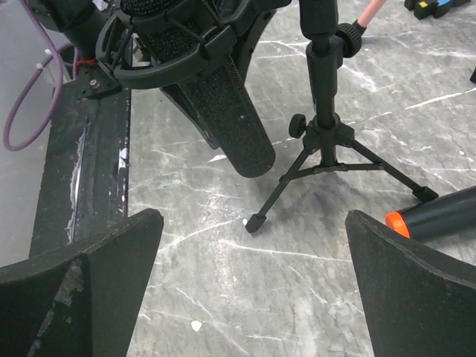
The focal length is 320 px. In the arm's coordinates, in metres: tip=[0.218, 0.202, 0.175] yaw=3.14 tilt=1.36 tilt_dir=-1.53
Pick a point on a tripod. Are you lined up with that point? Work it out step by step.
Tripod: pixel (326, 134)
Going straight down, the gripper lands at: (296, 282)
Offset right in the image ~ 0.040 m
Offset up in the image ~ 0.099 m
Image right, in the arm's axes = (cos(yaw), sin(yaw)) = (cos(3.14), sin(3.14)) = (-1.000, 0.002)
Image up, in the arm's axes = (-sin(yaw), cos(yaw)) = (-0.002, -1.000)
Move = offset right * image right + offset up * image up = 0.040 * (-1.000, 0.002) + 0.099 * (-0.002, -1.000) = (-0.040, -0.099) m
New position = tip + move = (0.218, 0.202) + (-0.040, -0.099) = (0.178, 0.103) m
Length of the move = sqrt((-0.040)**2 + (-0.099)**2) = 0.107 m
Lined up (within 0.02 m)? 0.107 >= 0.02, so no
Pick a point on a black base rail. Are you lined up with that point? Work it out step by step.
Black base rail: pixel (80, 163)
Going straight down, the gripper lands at: (296, 282)
Offset right in the image ~ -0.269 m
Offset up in the image ~ 0.155 m
Image right, in the arm's axes = (cos(yaw), sin(yaw)) = (cos(3.14), sin(3.14)) = (-1.000, 0.002)
Image up, in the arm's axes = (-sin(yaw), cos(yaw)) = (-0.002, -1.000)
Move = offset right * image right + offset up * image up = -0.269 * (-1.000, 0.002) + 0.155 * (-0.002, -1.000) = (0.269, -0.156) m
New position = tip + move = (0.218, 0.202) + (0.269, -0.156) = (0.487, 0.046) m
Length of the move = sqrt(0.269**2 + (-0.156)**2) = 0.311 m
Lined up (within 0.02 m)? 0.311 >= 0.02, so no
